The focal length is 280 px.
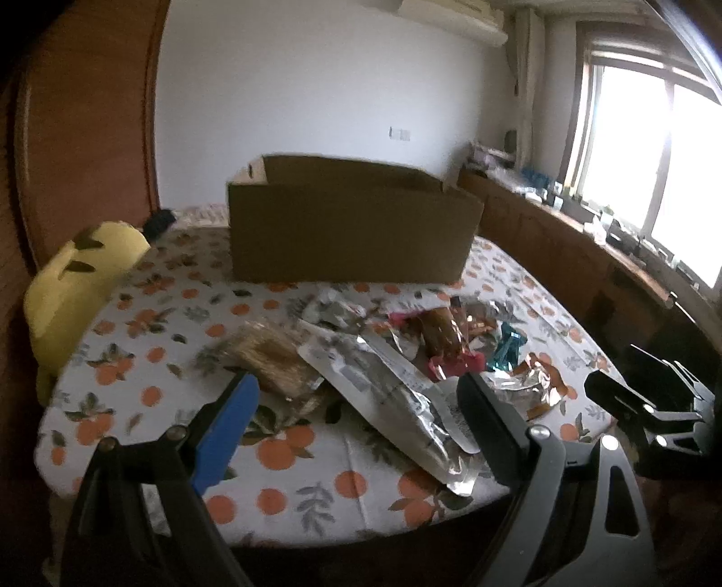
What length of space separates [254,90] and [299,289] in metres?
1.98

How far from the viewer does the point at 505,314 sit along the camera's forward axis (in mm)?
310

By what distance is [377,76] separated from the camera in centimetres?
155.6

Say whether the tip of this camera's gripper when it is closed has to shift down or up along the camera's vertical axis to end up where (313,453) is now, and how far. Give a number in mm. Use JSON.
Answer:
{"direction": "down", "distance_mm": 71}

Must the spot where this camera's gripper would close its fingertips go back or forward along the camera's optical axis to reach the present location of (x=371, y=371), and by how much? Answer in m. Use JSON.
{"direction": "forward", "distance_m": 0.079}

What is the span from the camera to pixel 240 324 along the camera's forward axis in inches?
10.32

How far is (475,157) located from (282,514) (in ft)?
8.08

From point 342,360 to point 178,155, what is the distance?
2243 mm

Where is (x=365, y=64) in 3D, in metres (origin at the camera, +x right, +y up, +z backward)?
(0.053, 1.718, -1.484)

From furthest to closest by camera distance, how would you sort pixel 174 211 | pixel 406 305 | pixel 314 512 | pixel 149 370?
pixel 174 211
pixel 406 305
pixel 149 370
pixel 314 512

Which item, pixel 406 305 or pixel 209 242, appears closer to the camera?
pixel 406 305

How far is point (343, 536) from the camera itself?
121 millimetres

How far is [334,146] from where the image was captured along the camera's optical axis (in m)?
1.85

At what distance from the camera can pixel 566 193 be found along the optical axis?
56.68 inches

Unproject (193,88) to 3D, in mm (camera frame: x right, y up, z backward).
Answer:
(-1193, 1536, -1294)

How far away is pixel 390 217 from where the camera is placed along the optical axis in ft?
1.00

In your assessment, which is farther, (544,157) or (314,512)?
(544,157)

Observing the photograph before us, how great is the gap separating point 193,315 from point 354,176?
0.38m

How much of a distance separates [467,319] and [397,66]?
7.085 feet

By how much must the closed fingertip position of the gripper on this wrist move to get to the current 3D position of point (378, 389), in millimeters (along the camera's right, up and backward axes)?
(15, -32, -70)

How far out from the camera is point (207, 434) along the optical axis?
0.07 metres

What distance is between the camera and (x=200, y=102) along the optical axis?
4.540ft

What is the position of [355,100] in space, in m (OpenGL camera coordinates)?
(-0.020, 1.462, -1.658)

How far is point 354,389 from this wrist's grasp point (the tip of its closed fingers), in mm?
75

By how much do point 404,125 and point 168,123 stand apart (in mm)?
1848

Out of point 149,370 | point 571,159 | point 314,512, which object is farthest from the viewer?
point 571,159

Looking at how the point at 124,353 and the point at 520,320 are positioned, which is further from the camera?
the point at 520,320
